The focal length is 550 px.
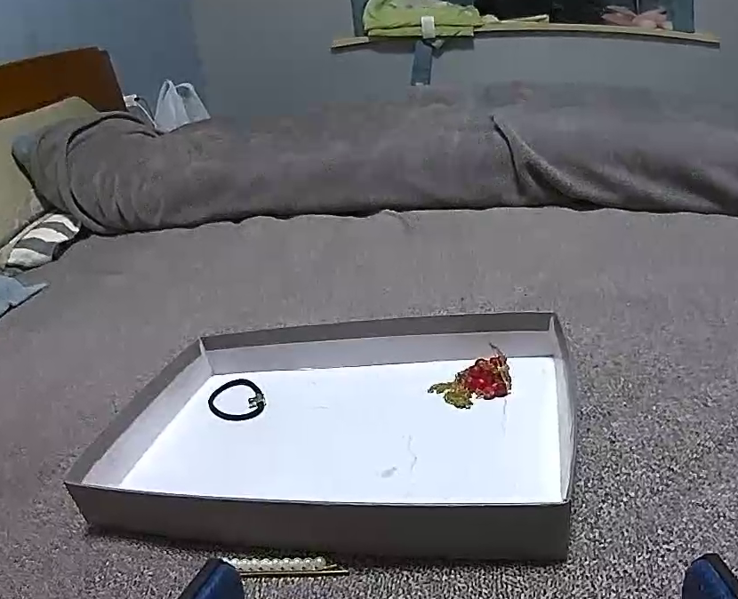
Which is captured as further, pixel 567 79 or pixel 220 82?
pixel 220 82

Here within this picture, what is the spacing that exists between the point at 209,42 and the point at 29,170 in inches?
61.19

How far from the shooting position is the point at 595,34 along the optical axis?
1968mm

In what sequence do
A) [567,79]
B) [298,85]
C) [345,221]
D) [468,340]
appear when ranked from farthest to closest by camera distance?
[298,85]
[567,79]
[345,221]
[468,340]

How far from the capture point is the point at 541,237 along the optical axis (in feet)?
2.054

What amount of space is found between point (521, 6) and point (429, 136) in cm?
164.1

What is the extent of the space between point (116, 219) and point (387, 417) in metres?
0.945

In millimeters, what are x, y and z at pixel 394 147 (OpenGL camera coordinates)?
(34, 248, -866)

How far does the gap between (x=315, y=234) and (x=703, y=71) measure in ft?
6.601

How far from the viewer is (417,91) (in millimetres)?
1348

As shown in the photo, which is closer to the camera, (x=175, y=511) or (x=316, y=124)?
(x=175, y=511)

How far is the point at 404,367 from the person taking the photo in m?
0.403

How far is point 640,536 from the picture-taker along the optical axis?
21.4 cm

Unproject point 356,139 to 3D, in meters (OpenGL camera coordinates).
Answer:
(-0.028, 0.290, -0.960)

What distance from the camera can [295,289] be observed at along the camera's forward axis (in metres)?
0.608

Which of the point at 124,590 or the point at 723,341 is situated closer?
the point at 124,590

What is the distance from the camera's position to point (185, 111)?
7.003 ft

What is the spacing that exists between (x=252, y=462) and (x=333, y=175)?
621 millimetres

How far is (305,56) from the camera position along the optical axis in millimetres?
2324

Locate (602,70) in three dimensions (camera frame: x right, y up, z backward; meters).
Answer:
(0.913, 1.008, -2.016)

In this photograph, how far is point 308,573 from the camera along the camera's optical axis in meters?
0.238

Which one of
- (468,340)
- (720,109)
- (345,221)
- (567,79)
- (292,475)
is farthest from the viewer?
(567,79)

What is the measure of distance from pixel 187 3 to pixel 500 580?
9.049 ft
